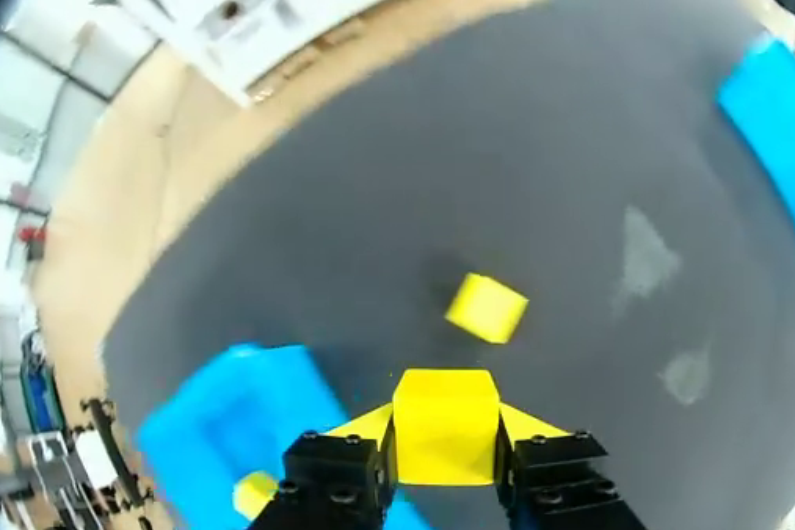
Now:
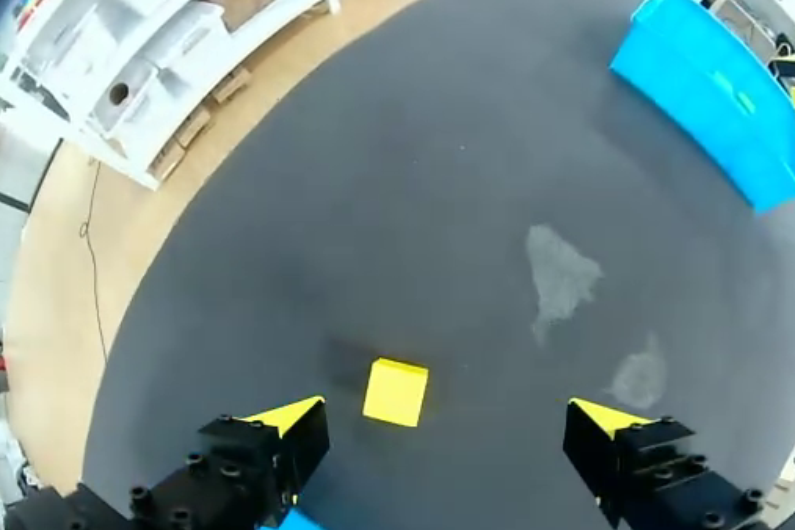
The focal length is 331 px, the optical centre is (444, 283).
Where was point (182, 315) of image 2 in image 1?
[286, 201]
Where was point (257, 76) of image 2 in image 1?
[372, 28]
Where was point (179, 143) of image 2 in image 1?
[282, 72]
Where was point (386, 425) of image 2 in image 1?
[462, 347]
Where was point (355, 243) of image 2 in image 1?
[479, 178]
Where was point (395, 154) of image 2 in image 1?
[529, 116]
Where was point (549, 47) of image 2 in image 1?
[669, 68]
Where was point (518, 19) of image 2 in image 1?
[646, 36]
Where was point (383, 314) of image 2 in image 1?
[490, 244]
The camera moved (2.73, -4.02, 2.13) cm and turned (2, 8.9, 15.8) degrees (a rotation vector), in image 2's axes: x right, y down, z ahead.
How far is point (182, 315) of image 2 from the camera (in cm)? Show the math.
Match in image 1: (286, 201)
Lens distortion: too large to triangulate
Depth by eye ≈ 19.1 cm
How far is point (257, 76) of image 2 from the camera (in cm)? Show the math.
Match in image 1: (372, 28)
Lens distortion: too large to triangulate
Depth by eye ≈ 100.1 cm
